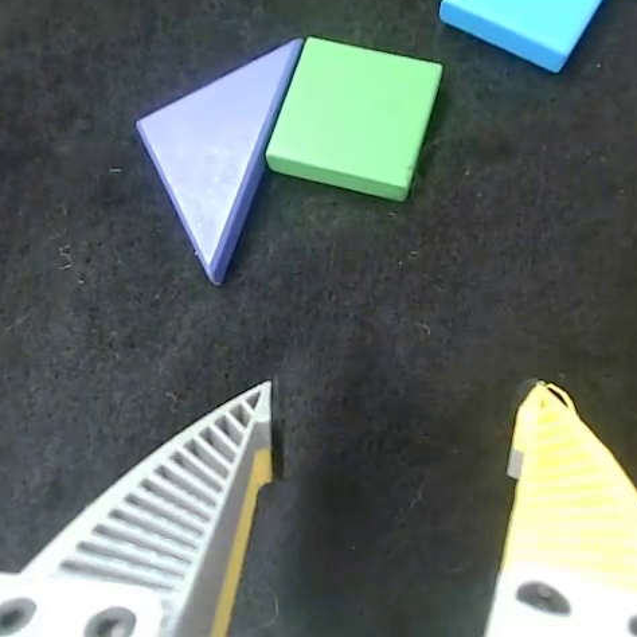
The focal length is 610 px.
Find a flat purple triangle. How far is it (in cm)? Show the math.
Pixel: (207, 153)
Endpoints: (137, 125), (262, 163)
Size in the image = √((262 − 137)² + (163 − 125)²) = 131 px
Physical size ≈ 3.5 cm
Distance = focal length × physical size ÷ size in the image = 610 × 3.5 ÷ 131 = 16.3 cm
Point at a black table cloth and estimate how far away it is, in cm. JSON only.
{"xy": [54, 395], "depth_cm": 15.6}
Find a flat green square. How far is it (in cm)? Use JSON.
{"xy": [356, 116], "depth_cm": 15.4}
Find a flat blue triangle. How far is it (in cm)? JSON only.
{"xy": [524, 19], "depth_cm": 15.7}
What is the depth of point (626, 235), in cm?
15.2
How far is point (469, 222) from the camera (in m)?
0.155
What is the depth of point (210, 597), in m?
0.086
